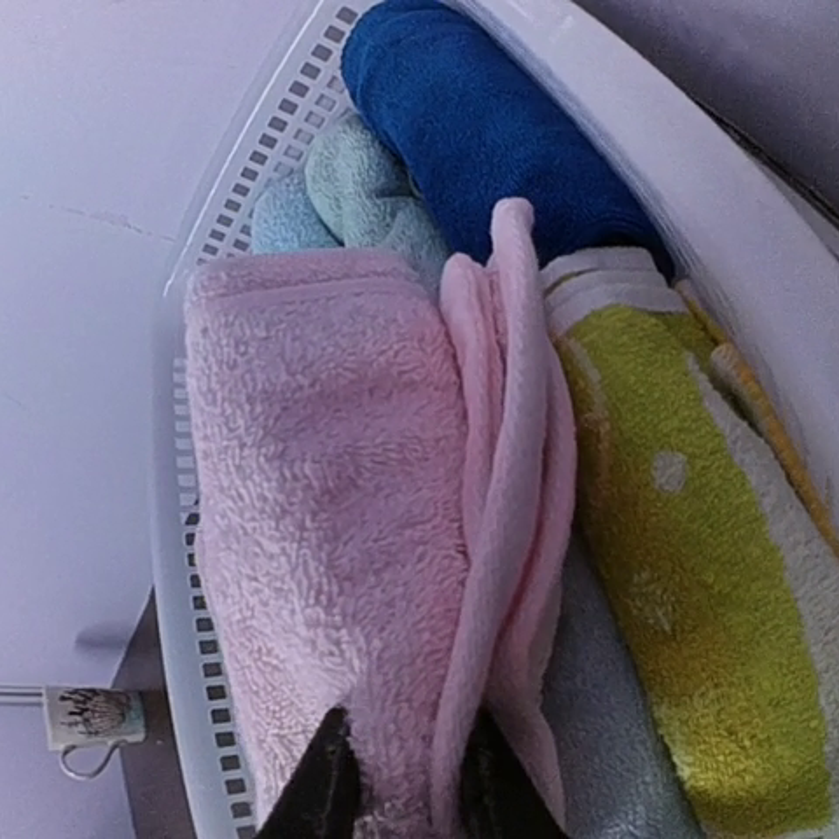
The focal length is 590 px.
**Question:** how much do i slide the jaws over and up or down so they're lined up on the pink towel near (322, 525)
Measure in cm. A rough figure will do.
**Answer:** 1 centimeter to the left / 3 centimeters up

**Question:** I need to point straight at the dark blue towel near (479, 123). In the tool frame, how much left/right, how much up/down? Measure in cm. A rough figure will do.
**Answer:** 2 centimeters right, 10 centimeters up

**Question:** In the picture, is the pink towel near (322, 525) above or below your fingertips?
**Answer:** above

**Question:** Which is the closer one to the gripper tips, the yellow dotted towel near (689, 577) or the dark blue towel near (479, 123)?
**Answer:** the yellow dotted towel

